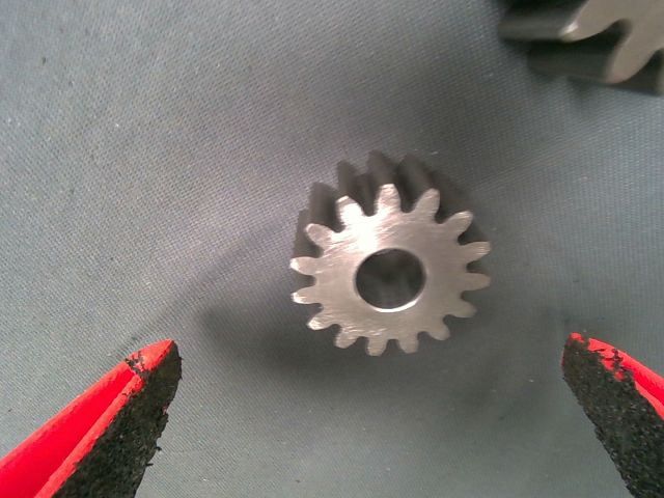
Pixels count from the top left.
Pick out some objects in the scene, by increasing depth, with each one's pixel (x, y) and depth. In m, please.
1. silver metal gear: [618, 43]; 0.059 m
2. silver metal gear: [402, 226]; 0.078 m

